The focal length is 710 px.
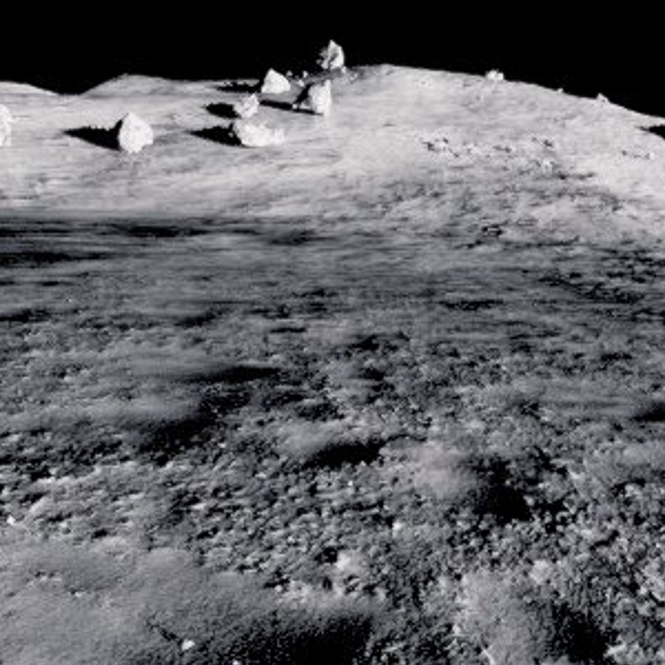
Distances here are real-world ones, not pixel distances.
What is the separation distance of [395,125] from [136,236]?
131ft

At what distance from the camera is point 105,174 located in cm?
3717

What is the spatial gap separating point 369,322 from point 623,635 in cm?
700

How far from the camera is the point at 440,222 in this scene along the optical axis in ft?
106

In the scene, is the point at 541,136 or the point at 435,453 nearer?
the point at 435,453

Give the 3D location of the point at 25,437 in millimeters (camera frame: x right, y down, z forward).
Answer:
(-2031, 691, 4369)

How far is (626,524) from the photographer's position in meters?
4.53

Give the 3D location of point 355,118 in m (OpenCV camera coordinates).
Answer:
(1.27, -16.29, 56.79)

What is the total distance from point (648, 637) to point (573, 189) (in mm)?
43227

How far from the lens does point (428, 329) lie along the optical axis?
398 inches

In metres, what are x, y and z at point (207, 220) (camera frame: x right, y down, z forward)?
(-5.14, -4.45, 28.18)

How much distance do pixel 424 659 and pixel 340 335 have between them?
245 inches

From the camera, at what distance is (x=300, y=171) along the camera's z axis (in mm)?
41585

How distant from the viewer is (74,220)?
2411 centimetres

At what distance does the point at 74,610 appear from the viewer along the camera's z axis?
107 inches

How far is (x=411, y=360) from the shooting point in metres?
8.07

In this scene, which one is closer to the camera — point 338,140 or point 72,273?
point 72,273

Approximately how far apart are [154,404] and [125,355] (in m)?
1.52

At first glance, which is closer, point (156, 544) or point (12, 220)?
point (156, 544)

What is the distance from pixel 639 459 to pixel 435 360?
2802 mm

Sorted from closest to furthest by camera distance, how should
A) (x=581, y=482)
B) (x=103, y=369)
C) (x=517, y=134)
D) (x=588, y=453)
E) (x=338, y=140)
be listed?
(x=581, y=482)
(x=588, y=453)
(x=103, y=369)
(x=338, y=140)
(x=517, y=134)

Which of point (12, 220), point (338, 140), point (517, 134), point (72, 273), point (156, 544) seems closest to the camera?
point (156, 544)

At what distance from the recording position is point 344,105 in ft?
206
